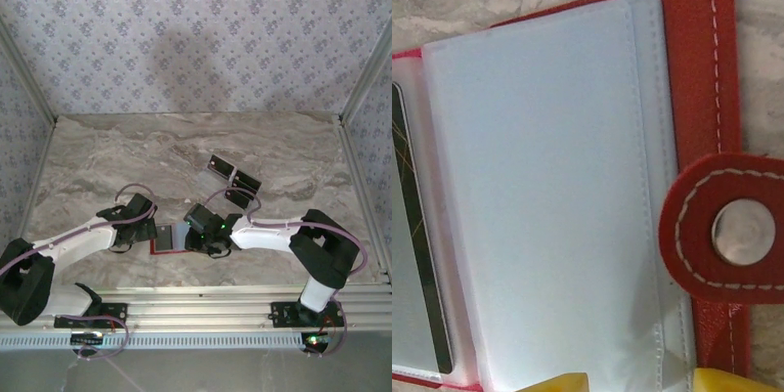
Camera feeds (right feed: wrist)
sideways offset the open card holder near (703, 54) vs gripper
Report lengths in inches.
Right by 0.5 inches.
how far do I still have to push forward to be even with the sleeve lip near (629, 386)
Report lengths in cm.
0.9 centimetres.
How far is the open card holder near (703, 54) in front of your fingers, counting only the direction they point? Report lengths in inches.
0.8 inches.
